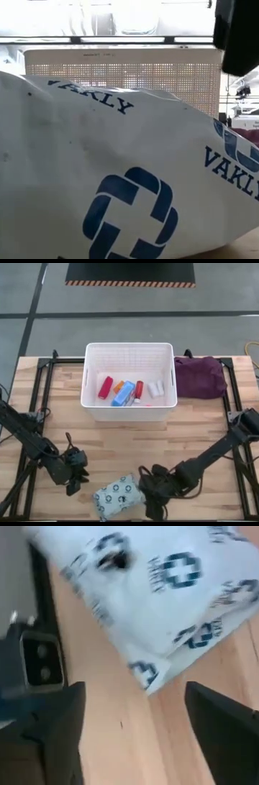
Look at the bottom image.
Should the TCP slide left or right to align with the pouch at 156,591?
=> Right
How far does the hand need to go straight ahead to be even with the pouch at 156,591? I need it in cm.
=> Approximately 5.0 centimetres
